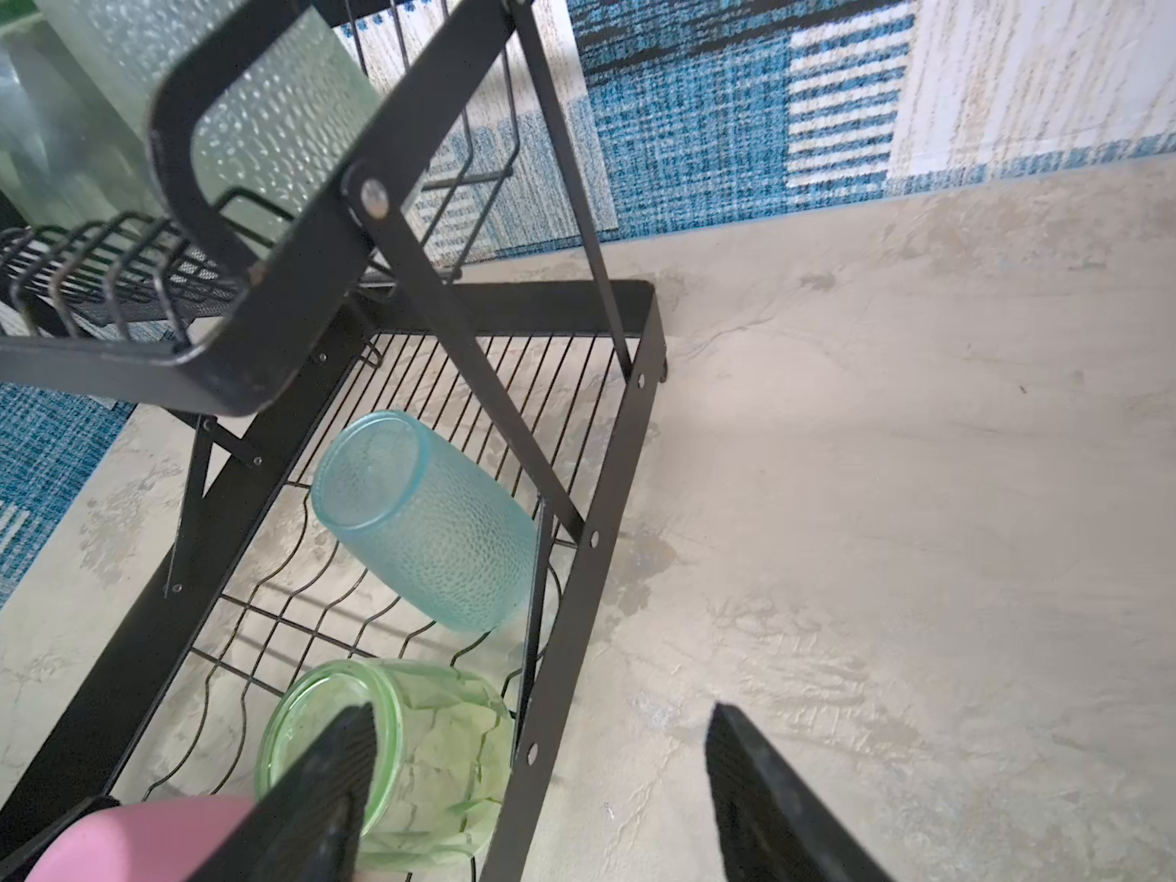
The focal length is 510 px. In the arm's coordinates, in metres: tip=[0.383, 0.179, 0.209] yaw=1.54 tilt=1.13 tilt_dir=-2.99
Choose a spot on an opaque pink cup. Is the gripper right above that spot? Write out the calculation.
Opaque pink cup: at (124, 856)
Spot straight below the gripper: (681, 805)
Offset right in the picture ≈ -0.185 m
Offset up in the picture ≈ -0.016 m
Picture right, in the arm's axes = (cos(yaw), sin(yaw)) = (cos(1.54), sin(1.54)) = (0.031, 1.000)
Picture up, in the arm's axes = (-sin(yaw), cos(yaw)) = (-1.000, 0.031)
Move = offset right × picture right + offset up × picture up = -0.185 × (0.031, 1.000) + (-0.016) × (-1.000, 0.031) = (0.010, -0.185) m
Goal = tip + move = (0.383, 0.179) + (0.010, -0.185) = (0.393, -0.006) m
Distance to move = √(0.010² + (-0.185)²) = 0.185 m
Lined up (within 0.02 m)? 0.185 ≥ 0.02, so no
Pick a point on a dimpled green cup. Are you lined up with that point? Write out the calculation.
Dimpled green cup: at (444, 723)
Spot straight below the gripper: (681, 805)
Offset right in the picture ≈ -0.080 m
Offset up in the picture ≈ 0.025 m
Picture right, in the arm's axes = (cos(yaw), sin(yaw)) = (cos(1.54), sin(1.54)) = (0.031, 1.000)
Picture up, in the arm's axes = (-sin(yaw), cos(yaw)) = (-1.000, 0.031)
Move = offset right × picture right + offset up × picture up = -0.080 × (0.031, 1.000) + 0.025 × (-1.000, 0.031) = (-0.027, -0.079) m
Goal = tip + move = (0.383, 0.179) + (-0.027, -0.079) = (0.356, 0.100) m
Distance to move = √((-0.027)² + (-0.079)²) = 0.083 m
Lined up (within 0.02 m)? 0.083 ≥ 0.02, so no
